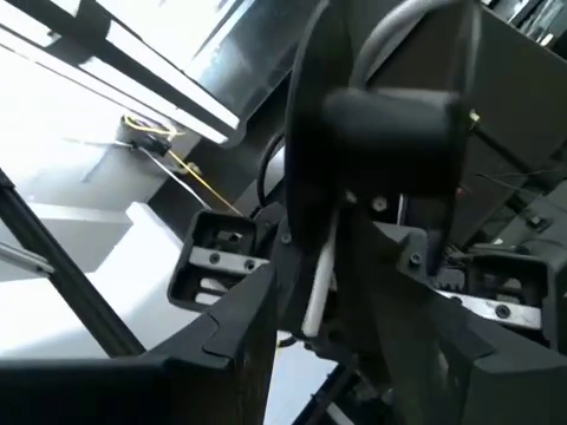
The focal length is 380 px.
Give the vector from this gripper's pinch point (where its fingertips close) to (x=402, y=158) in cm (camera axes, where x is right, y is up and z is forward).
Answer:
(1.7, 3.2, -1.3)

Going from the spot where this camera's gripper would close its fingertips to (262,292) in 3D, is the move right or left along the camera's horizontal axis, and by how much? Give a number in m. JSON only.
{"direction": "left", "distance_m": 0.018}

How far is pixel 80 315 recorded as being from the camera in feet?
1.87

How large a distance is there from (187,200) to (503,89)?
2905 millimetres

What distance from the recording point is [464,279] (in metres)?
0.18

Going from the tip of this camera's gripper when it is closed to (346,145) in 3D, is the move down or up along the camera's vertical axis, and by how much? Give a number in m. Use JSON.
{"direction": "up", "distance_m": 0.036}

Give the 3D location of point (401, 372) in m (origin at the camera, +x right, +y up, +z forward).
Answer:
(0.026, -0.036, 0.084)

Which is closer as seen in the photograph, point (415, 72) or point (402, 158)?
point (402, 158)

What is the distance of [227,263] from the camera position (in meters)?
0.21

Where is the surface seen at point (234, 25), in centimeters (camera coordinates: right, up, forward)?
(-31.1, 119.2, 242.9)

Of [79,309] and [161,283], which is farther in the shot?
[161,283]

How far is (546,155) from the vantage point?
115.38 inches

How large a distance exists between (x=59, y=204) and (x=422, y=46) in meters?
3.24

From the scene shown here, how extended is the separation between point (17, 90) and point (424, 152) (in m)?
2.64

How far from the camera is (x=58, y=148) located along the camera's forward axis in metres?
2.63

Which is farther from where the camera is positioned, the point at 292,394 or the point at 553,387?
the point at 292,394

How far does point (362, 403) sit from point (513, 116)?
8.603 ft

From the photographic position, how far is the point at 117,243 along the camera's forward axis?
12.162 feet

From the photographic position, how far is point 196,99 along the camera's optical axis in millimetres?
1874

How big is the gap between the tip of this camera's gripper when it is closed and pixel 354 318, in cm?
4.7

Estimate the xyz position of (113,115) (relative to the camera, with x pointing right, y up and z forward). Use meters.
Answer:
(-1.221, 0.703, 2.767)

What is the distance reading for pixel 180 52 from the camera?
2222 mm

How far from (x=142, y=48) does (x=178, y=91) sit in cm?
31.7

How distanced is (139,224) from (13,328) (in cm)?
132.2

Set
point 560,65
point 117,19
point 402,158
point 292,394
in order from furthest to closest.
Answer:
point 560,65
point 292,394
point 117,19
point 402,158

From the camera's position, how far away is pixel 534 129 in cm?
297.0

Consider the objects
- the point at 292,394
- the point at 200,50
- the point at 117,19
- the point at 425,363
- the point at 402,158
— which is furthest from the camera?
the point at 292,394
